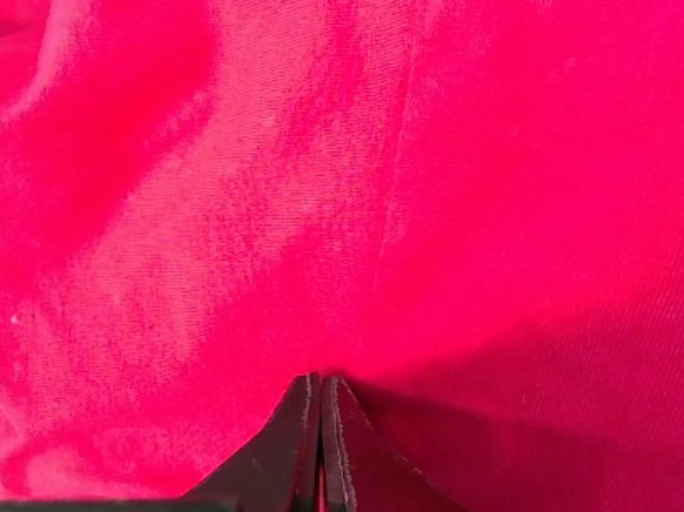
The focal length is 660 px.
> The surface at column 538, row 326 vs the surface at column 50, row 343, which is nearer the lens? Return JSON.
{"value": "surface at column 538, row 326"}
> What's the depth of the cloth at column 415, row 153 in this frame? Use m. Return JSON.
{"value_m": 0.13}
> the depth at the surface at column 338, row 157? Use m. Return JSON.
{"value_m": 0.14}
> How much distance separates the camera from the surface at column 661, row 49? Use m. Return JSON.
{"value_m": 0.11}
